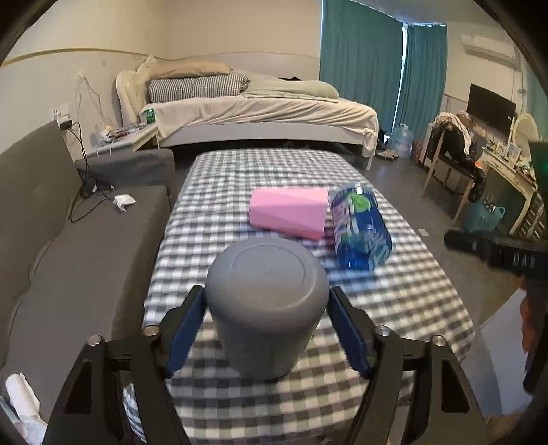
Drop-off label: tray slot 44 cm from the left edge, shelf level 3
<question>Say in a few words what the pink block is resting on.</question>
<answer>A black and white checked surface</answer>
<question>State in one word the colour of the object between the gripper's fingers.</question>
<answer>Grey</answer>
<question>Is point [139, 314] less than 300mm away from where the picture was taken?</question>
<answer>No.</answer>
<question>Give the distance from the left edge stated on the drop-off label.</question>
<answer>44 cm</answer>
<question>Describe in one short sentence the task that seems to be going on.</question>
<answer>The gripper is picking up or placing a rounded object at a table.</answer>
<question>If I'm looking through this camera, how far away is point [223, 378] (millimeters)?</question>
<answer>Roughly 143mm.</answer>
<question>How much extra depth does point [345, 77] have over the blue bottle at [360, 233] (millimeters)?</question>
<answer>2137mm farther.</answer>
